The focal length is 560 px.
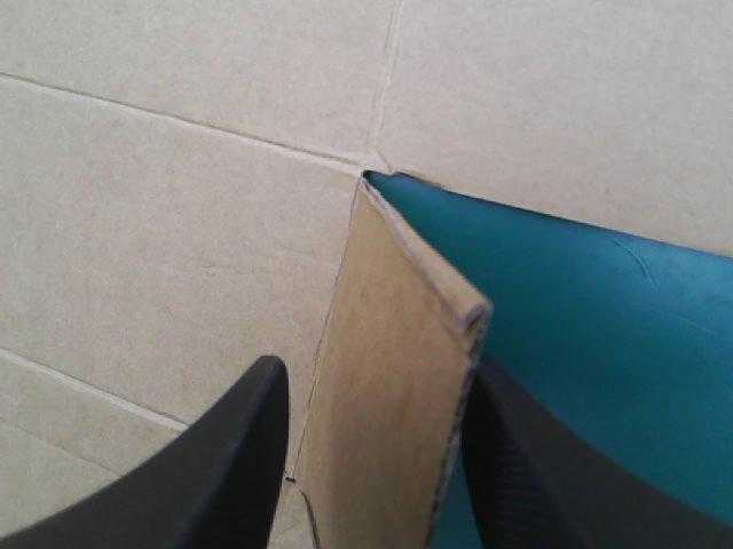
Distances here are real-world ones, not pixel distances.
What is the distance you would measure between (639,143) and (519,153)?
27 millimetres

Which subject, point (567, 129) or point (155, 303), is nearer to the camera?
point (567, 129)

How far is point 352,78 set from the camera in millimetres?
154

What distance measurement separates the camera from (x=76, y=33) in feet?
0.594

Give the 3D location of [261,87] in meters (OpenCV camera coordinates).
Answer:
(-0.030, -0.046, 0.163)

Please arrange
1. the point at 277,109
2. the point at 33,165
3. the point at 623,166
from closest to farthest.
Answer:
1. the point at 623,166
2. the point at 277,109
3. the point at 33,165

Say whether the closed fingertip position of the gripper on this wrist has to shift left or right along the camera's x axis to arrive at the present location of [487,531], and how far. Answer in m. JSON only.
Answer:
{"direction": "right", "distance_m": 0.020}

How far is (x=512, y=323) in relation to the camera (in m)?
0.151

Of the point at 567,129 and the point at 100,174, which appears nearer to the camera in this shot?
the point at 567,129

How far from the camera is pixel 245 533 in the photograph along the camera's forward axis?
0.289 feet

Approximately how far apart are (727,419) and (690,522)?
0.091 metres

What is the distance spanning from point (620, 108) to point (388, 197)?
61 millimetres

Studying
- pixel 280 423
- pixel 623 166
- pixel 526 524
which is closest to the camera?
pixel 526 524

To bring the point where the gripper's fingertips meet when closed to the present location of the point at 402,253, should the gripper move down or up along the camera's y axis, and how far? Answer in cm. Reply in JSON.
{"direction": "up", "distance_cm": 3.1}

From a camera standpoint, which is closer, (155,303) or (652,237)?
(652,237)

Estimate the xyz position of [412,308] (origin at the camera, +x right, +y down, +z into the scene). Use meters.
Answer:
(0.008, 0.011, 0.099)

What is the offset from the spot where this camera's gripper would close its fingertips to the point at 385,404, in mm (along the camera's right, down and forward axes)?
(2, -3, -16)

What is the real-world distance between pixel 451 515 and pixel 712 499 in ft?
0.221

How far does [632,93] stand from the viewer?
0.440ft

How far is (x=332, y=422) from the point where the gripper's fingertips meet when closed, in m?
0.026

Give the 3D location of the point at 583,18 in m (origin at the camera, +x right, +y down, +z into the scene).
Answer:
(0.052, -0.054, 0.135)

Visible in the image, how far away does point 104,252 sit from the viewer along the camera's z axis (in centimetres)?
19.0

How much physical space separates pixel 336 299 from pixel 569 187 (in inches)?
2.77

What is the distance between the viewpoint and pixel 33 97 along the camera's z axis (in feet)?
0.624

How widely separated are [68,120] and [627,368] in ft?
0.603

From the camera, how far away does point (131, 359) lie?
0.633 ft

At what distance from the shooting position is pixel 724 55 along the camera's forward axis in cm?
12.7
